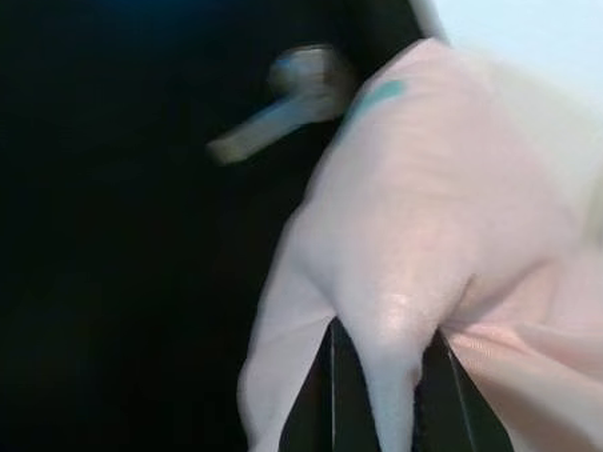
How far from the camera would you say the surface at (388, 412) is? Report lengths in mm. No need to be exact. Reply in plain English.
I'd say 76 mm.
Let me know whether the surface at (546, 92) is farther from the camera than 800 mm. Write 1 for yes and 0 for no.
0
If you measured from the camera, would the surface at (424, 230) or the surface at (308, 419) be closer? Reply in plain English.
The surface at (308, 419) sits closer.
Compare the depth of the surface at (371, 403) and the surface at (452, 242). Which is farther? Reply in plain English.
The surface at (452, 242), it's more distant.
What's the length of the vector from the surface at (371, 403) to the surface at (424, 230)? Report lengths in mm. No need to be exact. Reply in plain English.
Around 40 mm.
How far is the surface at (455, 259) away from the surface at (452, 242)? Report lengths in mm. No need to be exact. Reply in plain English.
Roughly 14 mm in a straight line.
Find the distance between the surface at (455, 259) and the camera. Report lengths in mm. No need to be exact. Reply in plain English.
The camera is 101 mm from the surface at (455, 259).
